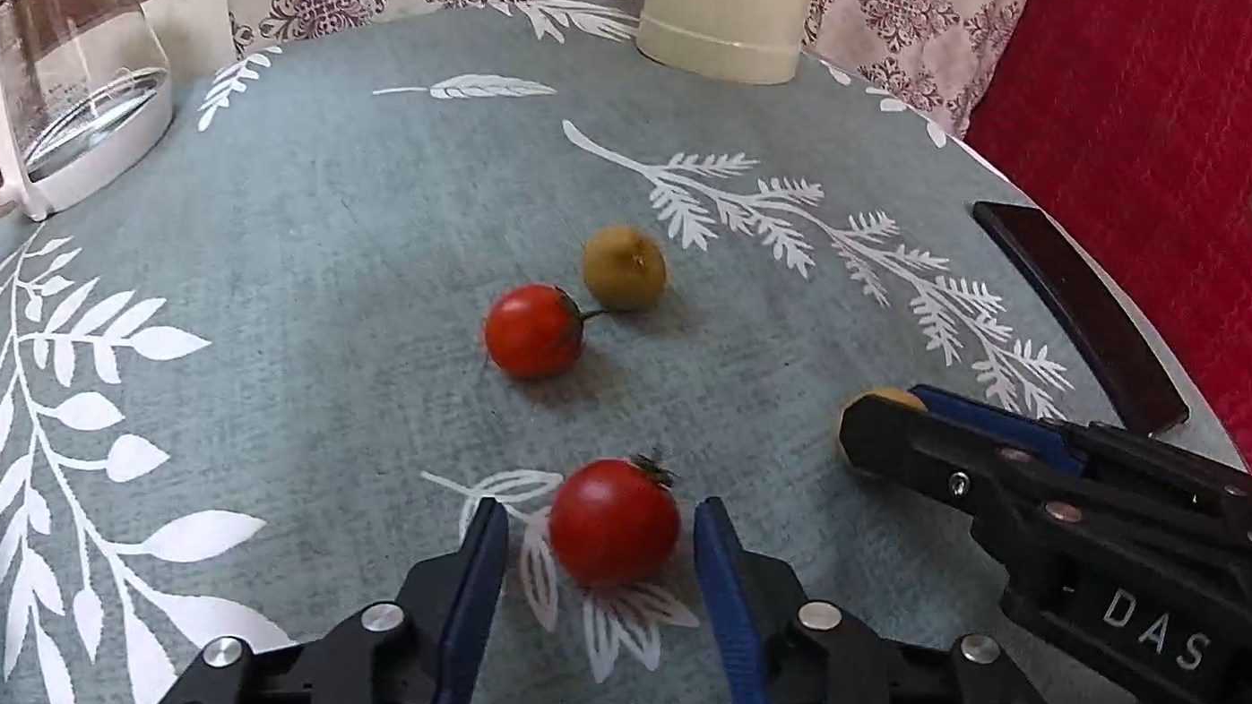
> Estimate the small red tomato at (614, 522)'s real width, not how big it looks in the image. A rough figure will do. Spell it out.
three centimetres
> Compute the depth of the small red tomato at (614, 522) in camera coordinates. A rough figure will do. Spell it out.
eleven centimetres
